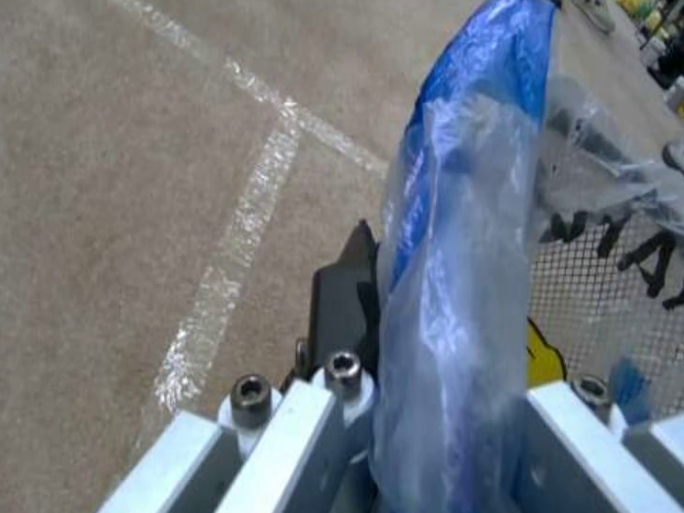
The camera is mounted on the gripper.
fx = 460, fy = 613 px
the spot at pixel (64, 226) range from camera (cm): 46
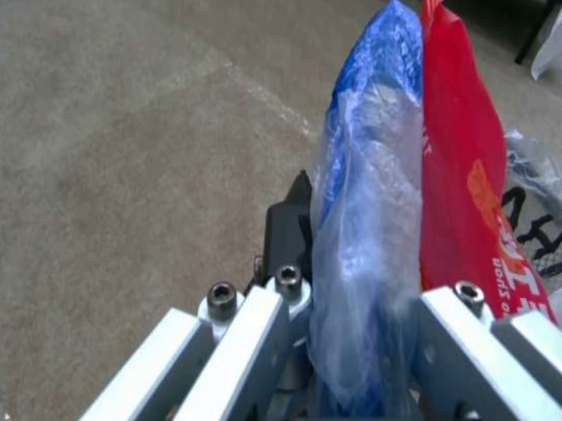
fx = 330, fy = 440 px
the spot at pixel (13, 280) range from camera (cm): 41
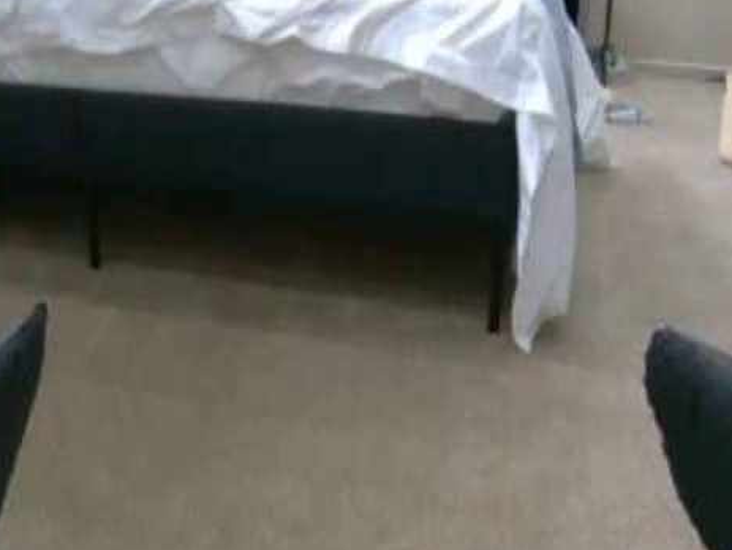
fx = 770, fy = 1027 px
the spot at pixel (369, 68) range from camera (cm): 160
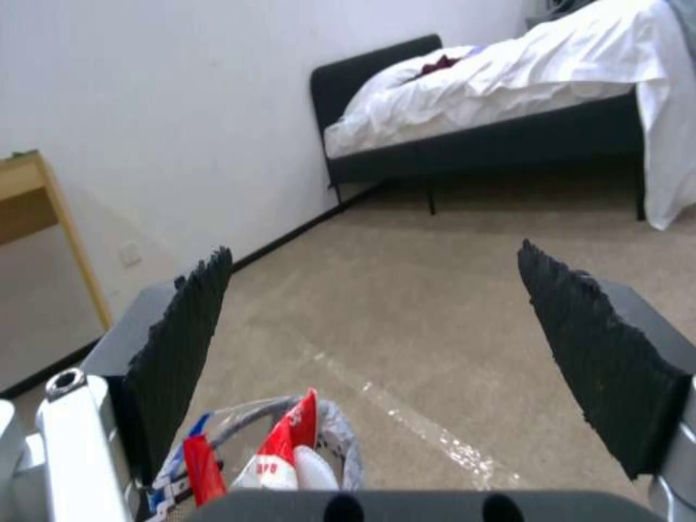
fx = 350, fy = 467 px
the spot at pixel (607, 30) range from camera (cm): 116
